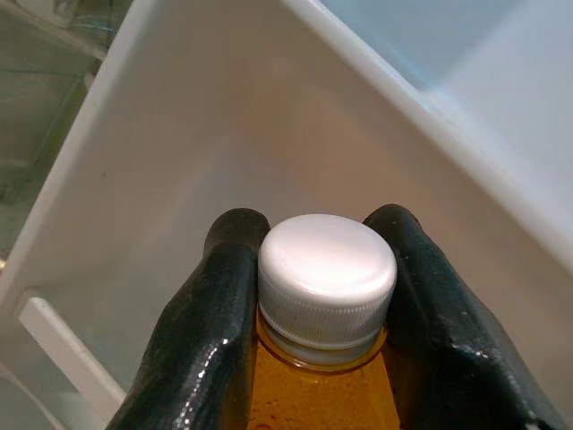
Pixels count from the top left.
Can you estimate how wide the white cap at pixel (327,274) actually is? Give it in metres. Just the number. 0.025
